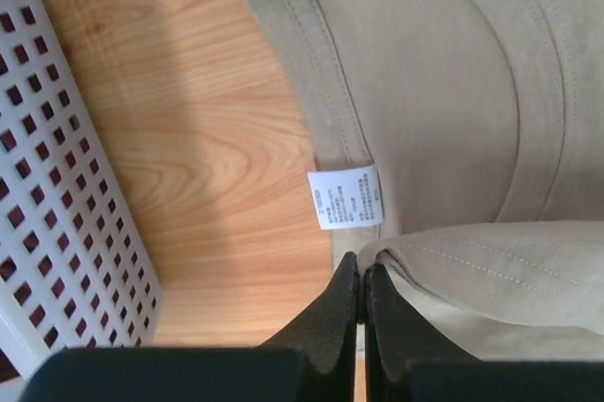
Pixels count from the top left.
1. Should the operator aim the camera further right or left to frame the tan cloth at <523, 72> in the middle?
right
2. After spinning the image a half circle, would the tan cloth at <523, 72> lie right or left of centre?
left
